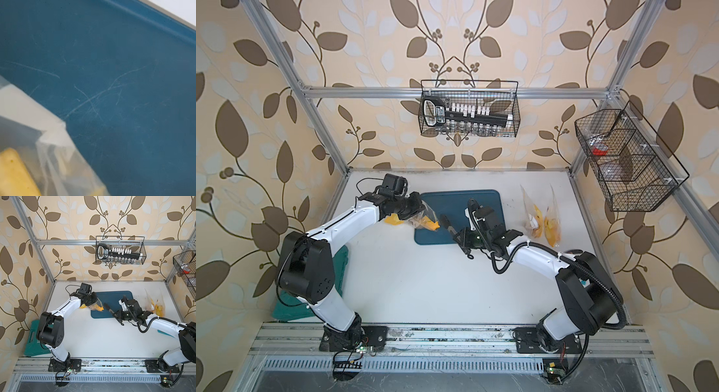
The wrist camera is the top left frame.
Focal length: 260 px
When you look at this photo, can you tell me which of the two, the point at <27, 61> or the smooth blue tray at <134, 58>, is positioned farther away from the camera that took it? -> The smooth blue tray at <134, 58> lies farther out.
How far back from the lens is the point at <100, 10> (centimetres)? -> Roughly 24.4 centimetres from the viewpoint.
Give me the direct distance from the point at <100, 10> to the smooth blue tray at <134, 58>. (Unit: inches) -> They're about 2.1 inches apart.
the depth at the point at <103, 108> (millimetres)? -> Maybe 240 millimetres.
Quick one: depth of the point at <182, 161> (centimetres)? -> Depth: 29.9 centimetres.
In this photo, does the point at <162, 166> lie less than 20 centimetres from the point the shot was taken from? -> no
